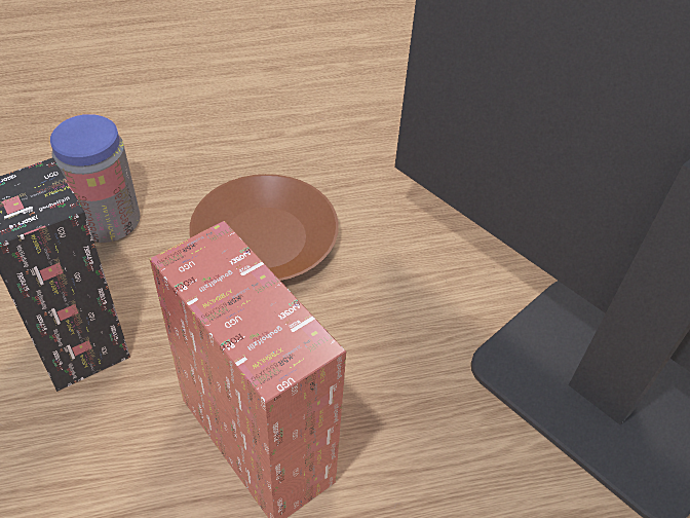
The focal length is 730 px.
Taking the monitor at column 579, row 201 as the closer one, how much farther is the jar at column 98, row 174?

4.5 inches

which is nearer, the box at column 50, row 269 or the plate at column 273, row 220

the box

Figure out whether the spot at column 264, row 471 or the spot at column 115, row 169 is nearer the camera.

the spot at column 264, row 471

